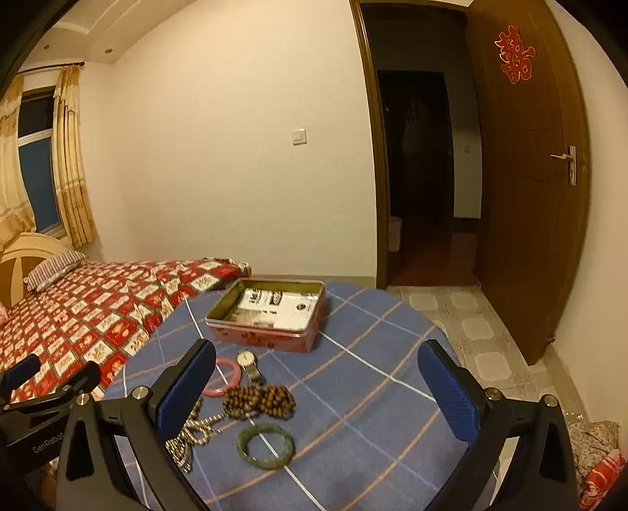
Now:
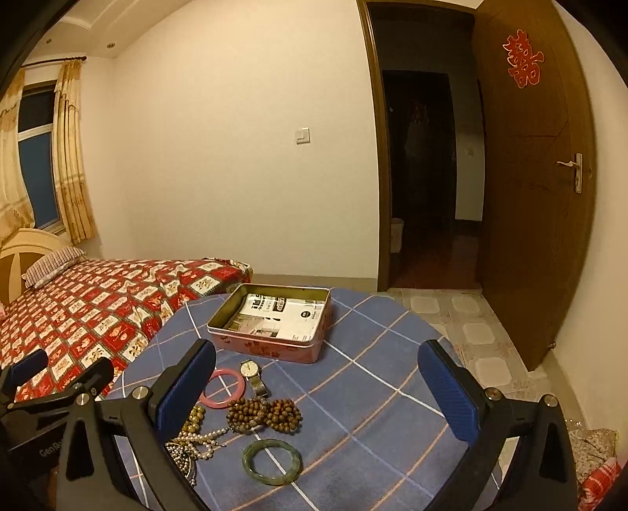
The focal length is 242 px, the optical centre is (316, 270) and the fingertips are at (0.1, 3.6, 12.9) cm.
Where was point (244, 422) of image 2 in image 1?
[239, 408]
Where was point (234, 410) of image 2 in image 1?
[230, 397]
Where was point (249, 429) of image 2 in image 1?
[244, 414]
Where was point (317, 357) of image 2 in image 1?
[311, 346]
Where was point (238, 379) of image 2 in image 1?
[235, 369]
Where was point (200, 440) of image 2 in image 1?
[197, 426]
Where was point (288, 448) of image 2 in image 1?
[281, 432]
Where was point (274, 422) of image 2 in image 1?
[268, 407]
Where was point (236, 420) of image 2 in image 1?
[232, 406]
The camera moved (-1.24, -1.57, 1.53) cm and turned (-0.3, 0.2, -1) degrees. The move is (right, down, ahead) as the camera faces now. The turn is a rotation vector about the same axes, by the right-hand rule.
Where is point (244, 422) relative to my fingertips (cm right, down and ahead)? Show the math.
In image 1: (239, 408)
Lens distortion: too large to triangulate
Depth by eye ≈ 25.7 cm
Right of the camera ≈ -9.3 cm
Down from the camera ≈ 19.5 cm
Offset = (right, down, depth) - fingertips = (-9.3, 19.5, 25.7) - (0.1, 3.6, 12.9) = (-9.4, 15.9, 12.8) cm
Would closing now pinch that exact spot? no
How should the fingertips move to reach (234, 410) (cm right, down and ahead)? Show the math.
In image 1: (230, 397)
Lens distortion: too large to triangulate
Depth by eye ≈ 26.4 cm
Right of the camera ≈ -10.7 cm
Down from the camera ≈ 18.2 cm
Offset = (right, down, depth) - fingertips = (-10.7, 18.2, 26.4) - (0.1, 3.6, 12.9) = (-10.8, 14.6, 13.5) cm
Would closing now pinch that exact spot? no
